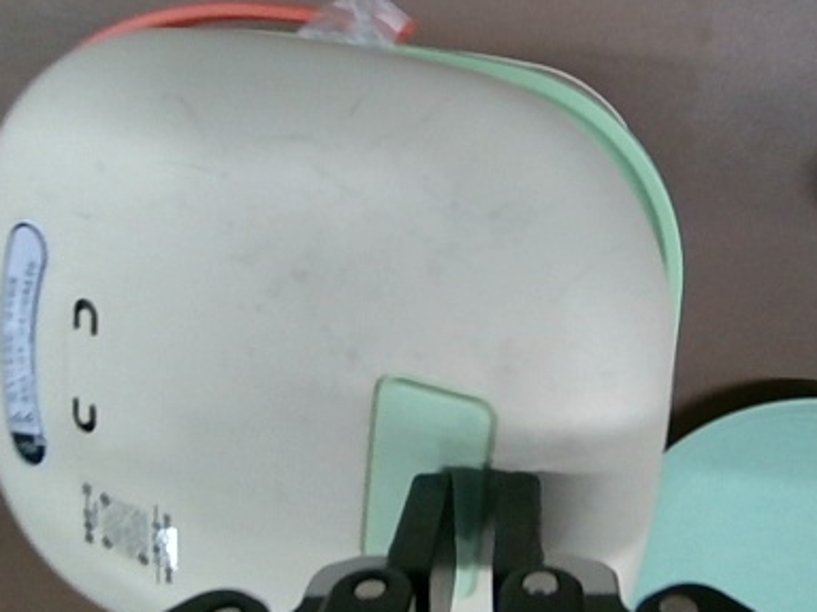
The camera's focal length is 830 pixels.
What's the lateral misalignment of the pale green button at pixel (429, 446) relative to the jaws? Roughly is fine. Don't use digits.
Left by ten millimetres
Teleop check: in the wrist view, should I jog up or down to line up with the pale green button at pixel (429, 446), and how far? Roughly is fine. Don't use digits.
Up by ten millimetres
